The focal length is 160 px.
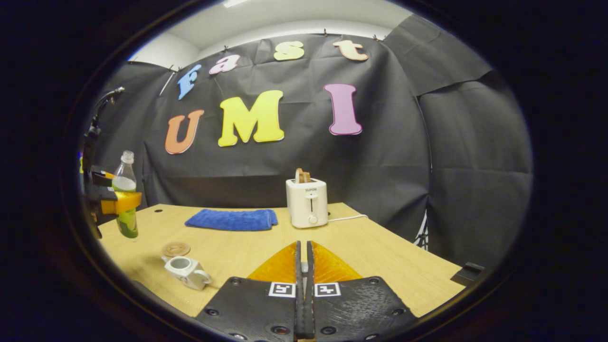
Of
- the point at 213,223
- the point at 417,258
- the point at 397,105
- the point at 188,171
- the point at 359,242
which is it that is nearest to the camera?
the point at 417,258

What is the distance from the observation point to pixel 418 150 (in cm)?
63.2

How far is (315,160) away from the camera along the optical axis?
72.1 centimetres

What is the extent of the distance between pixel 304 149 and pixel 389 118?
468 mm

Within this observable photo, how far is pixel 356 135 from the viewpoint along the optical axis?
0.681 meters

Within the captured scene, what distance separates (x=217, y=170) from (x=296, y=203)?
50.8 cm

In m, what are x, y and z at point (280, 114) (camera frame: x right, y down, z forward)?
(-0.104, -0.395, 0.690)

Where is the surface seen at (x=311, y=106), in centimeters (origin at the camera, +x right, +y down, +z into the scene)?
(4.6, -43.4, 66.9)

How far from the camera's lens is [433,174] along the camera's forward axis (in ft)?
1.951

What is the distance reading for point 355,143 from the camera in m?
0.692

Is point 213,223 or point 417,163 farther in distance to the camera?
point 417,163

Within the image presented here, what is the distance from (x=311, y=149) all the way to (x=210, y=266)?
0.651 metres

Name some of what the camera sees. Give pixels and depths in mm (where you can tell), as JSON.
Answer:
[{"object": "toaster", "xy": [307, 203], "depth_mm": 496}, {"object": "teapot", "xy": [186, 271], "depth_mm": 160}, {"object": "desk", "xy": [380, 256], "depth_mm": 300}, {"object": "coaster", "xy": [175, 249]}]

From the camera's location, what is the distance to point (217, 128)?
0.714 meters

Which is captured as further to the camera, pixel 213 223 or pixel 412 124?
pixel 412 124

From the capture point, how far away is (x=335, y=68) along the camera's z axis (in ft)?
2.052

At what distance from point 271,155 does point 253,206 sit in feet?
1.043

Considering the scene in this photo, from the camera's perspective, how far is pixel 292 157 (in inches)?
28.40
